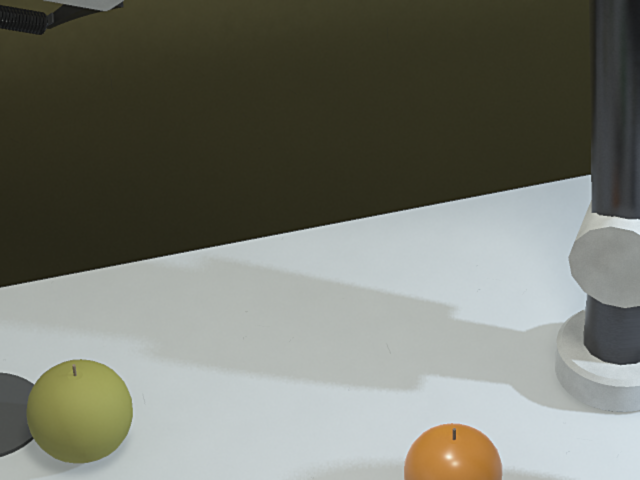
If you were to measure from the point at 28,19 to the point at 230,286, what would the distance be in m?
0.291

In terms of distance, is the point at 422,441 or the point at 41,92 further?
the point at 41,92

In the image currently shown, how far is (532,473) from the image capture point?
154.2cm

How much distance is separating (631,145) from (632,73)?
0.204 ft

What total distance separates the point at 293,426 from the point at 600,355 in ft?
0.827

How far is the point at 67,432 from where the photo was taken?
1.513 m

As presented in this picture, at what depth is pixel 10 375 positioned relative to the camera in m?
1.637

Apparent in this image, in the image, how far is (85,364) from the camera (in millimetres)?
1541

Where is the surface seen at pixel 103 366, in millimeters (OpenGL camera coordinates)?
(-169, -98, -1546)

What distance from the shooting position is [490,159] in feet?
6.870

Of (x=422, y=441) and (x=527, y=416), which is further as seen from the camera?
(x=527, y=416)

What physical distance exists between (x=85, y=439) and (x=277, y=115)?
1.836 ft

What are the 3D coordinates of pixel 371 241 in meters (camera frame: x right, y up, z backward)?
(0.046, -0.001, -1.774)

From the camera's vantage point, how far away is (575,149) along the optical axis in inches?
83.41

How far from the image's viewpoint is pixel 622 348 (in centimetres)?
157.5

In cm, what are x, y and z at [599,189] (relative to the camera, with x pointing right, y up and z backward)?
(21.0, 3.8, -149.6)

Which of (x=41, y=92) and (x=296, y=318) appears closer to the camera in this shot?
(x=296, y=318)

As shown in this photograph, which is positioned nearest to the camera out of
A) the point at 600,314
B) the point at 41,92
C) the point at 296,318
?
the point at 600,314

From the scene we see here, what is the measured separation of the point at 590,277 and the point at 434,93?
534 millimetres

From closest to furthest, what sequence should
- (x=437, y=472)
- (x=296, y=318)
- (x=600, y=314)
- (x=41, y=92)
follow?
(x=437, y=472)
(x=600, y=314)
(x=296, y=318)
(x=41, y=92)

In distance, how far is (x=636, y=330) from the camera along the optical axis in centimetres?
156.5

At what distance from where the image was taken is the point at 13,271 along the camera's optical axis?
200.8cm

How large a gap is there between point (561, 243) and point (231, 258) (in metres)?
0.293
